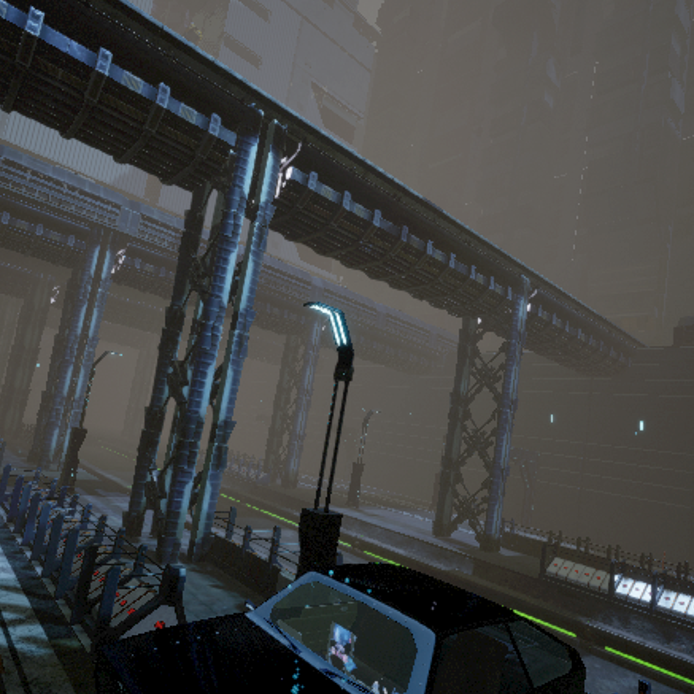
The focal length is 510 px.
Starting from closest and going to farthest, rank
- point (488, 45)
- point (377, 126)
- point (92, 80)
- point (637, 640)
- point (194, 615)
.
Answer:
point (194, 615) < point (92, 80) < point (637, 640) < point (488, 45) < point (377, 126)

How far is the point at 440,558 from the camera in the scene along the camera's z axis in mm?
20093

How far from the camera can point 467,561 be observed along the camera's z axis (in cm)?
1931

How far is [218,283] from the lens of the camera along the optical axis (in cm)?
1321

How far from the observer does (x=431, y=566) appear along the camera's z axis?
1828 cm

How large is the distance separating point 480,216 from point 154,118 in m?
55.2

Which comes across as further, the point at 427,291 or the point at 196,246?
the point at 427,291

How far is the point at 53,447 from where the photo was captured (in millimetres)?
23612

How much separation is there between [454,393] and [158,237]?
17.3m

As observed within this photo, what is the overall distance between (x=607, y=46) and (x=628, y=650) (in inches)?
2194

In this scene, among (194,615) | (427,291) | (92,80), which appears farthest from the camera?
(427,291)

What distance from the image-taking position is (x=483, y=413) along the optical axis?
3780 centimetres

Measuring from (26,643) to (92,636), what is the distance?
1012 mm

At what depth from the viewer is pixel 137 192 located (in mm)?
51855

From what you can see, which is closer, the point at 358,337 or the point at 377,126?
the point at 358,337

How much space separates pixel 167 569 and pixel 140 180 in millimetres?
51834

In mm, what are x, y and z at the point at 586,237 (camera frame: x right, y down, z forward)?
(23967, -10722, 51751)

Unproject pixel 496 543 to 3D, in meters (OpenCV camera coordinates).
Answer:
(6.31, 8.39, 20.93)

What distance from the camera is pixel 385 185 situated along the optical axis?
56.2 feet

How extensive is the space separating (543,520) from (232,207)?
28741 mm

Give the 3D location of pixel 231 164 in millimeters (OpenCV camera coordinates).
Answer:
(-3656, -5684, 16492)

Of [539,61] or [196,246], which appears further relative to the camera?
[539,61]

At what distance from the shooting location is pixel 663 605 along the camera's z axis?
14651 millimetres
